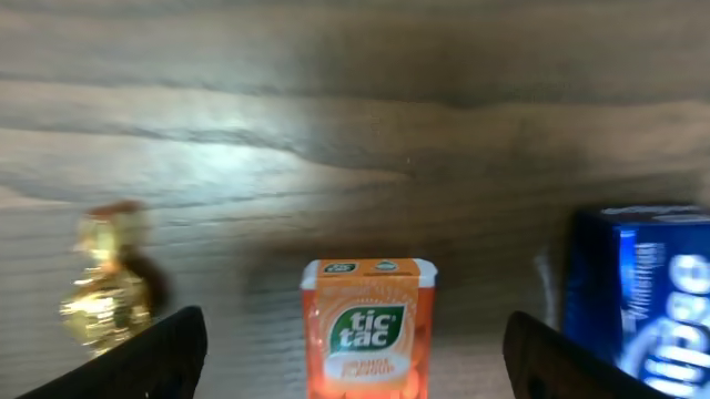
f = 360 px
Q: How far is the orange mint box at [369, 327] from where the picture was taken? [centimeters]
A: It's about 9.5 centimeters away.
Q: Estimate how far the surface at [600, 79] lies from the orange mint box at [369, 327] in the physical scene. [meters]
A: About 0.099 meters, straight-line.
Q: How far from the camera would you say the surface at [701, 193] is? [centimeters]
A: It's 11.4 centimeters away.
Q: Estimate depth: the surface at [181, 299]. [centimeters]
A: That's 11.2 centimeters.
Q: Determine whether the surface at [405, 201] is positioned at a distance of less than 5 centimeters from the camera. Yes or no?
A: No.
